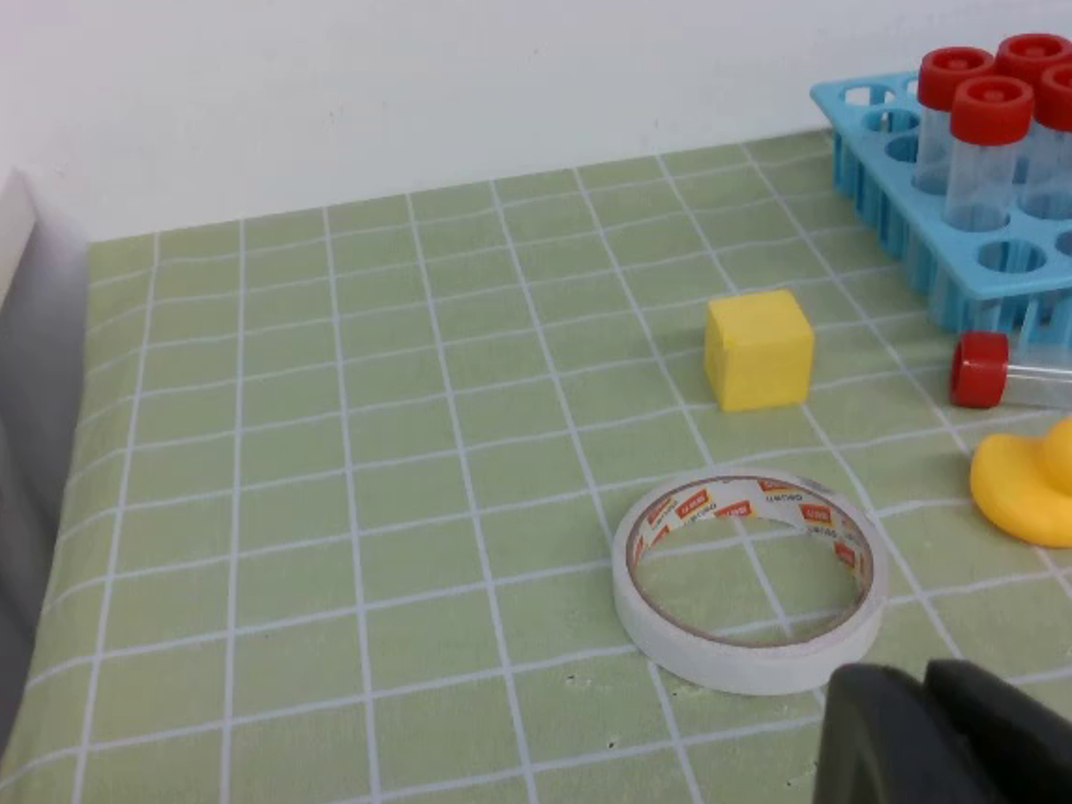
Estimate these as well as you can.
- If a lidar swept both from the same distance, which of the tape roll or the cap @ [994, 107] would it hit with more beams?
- The tape roll
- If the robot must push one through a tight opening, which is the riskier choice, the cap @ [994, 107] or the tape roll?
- The tape roll
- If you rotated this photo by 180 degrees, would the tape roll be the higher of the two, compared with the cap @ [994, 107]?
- Yes
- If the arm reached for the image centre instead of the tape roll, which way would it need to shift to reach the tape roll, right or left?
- Right
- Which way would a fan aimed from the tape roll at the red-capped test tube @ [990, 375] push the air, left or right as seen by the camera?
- Right
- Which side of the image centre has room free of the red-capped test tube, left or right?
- Left
